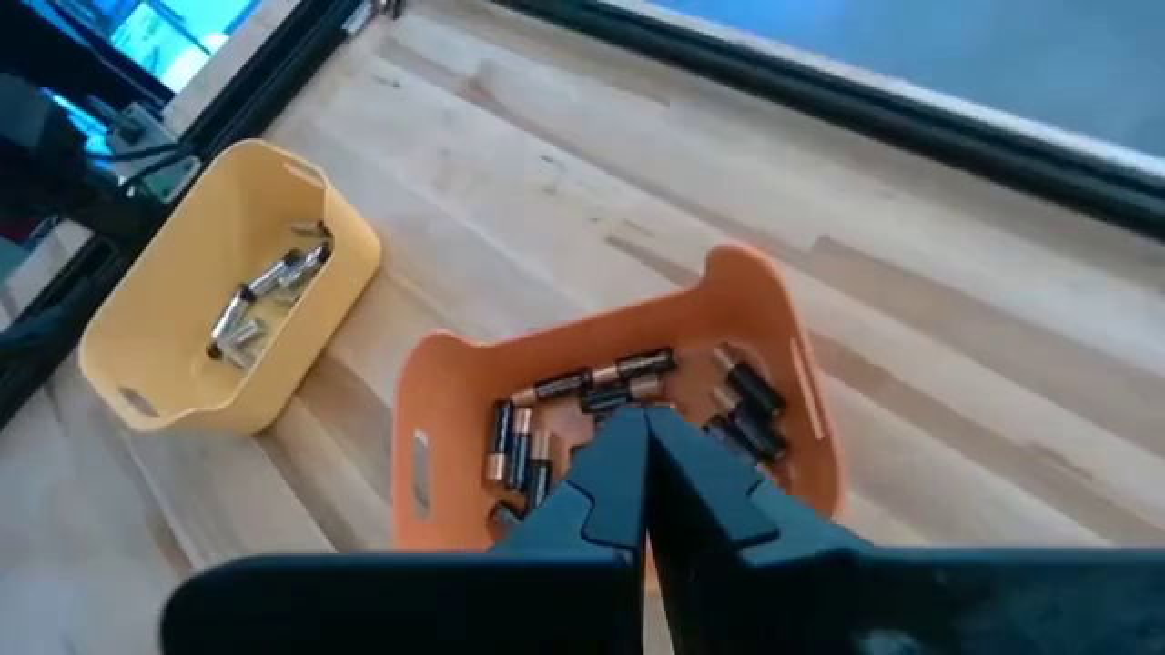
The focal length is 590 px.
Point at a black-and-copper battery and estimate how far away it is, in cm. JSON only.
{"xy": [741, 375], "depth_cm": 32.0}
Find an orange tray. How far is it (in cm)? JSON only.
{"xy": [463, 373], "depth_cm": 34.2}
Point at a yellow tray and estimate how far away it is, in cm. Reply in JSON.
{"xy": [261, 191], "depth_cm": 47.1}
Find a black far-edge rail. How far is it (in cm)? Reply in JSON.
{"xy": [1114, 191], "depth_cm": 28.9}
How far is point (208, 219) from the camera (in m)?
0.457
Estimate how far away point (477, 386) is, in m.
0.353
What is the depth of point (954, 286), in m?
0.308
